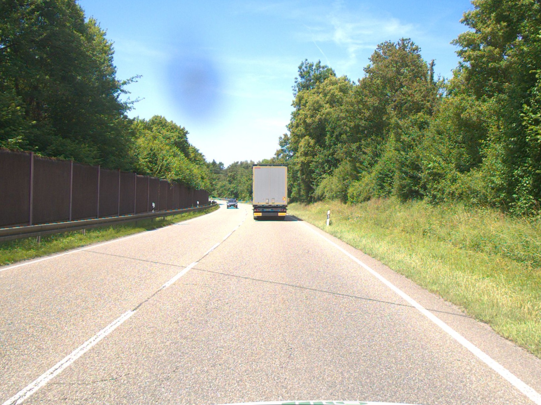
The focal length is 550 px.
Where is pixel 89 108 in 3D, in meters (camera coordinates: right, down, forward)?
(-10.13, -5.04, 31.07)

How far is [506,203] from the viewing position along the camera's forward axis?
18.8 metres

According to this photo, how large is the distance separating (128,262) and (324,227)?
1637 cm

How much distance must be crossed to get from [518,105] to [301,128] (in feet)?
198

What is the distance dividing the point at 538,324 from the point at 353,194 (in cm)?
4098

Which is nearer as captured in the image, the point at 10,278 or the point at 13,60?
the point at 10,278

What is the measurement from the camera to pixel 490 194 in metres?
19.5

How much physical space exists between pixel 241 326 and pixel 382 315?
1.97 meters

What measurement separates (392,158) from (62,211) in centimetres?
2282

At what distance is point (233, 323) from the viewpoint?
274 inches

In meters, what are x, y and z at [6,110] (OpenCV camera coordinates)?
(-10.16, -3.40, 21.56)

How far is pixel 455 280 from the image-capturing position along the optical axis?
9.26 meters

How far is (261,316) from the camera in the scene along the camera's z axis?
7.28m

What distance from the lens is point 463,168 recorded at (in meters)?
24.3

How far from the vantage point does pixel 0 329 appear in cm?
667

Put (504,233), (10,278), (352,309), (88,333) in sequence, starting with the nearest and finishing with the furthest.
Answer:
(88,333) → (352,309) → (10,278) → (504,233)

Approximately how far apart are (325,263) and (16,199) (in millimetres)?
11968

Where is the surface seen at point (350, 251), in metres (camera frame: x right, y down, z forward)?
(2.41, 1.43, 16.40)

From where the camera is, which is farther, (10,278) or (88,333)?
(10,278)

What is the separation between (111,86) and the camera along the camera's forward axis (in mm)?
38159

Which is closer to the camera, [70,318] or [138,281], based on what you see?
[70,318]

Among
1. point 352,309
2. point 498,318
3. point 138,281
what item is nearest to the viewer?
point 498,318

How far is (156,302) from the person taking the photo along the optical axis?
27.1ft
